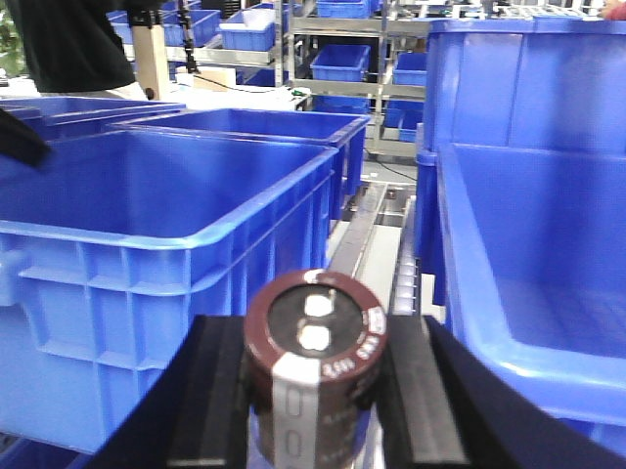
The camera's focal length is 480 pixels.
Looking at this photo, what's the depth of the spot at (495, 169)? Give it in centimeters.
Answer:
59.5
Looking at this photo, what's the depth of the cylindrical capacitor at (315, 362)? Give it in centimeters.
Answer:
8.8
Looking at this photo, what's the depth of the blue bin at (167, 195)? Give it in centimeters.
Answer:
70.4
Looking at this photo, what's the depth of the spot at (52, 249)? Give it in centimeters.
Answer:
27.5
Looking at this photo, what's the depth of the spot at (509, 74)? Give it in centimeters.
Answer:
57.4
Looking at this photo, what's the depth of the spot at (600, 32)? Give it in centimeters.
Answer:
53.8
